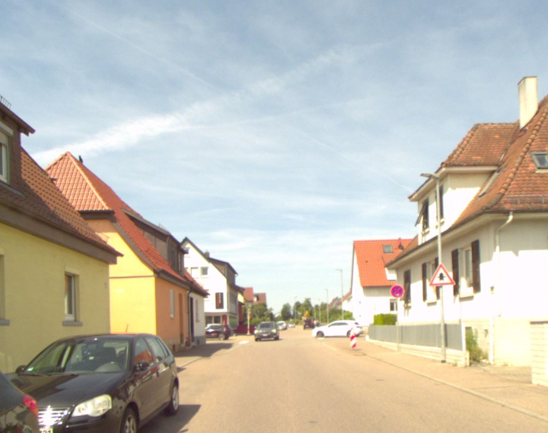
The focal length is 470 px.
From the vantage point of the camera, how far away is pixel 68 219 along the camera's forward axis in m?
14.0

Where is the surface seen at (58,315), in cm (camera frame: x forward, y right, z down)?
(1097, -517, 237)

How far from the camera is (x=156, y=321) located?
19803 millimetres

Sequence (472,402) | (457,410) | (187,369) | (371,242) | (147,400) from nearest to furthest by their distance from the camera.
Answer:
(147,400) < (457,410) < (472,402) < (187,369) < (371,242)

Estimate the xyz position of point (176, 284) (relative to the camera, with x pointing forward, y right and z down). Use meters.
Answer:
(23.44, -4.90, 3.48)

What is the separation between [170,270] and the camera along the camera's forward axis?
24.2 m

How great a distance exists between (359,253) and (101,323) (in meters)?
36.9

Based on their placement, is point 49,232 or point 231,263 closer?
point 49,232

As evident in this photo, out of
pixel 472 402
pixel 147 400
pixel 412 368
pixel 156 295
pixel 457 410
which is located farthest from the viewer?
pixel 156 295

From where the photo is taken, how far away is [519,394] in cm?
912

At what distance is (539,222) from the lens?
1451 cm

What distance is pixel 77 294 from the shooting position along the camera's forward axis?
12.3 meters

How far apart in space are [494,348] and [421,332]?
4.29m

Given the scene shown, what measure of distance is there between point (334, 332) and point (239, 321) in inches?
1199

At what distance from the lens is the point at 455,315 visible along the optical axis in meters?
17.0

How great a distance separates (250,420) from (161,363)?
179 centimetres

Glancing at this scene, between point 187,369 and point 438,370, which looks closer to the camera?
point 438,370

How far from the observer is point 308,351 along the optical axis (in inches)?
929

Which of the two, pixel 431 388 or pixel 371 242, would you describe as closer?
pixel 431 388

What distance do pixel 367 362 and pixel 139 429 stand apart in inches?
528

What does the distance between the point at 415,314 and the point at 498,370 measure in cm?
873

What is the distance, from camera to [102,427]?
4689 millimetres

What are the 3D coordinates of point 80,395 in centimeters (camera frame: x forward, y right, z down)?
(510, -224, 205)
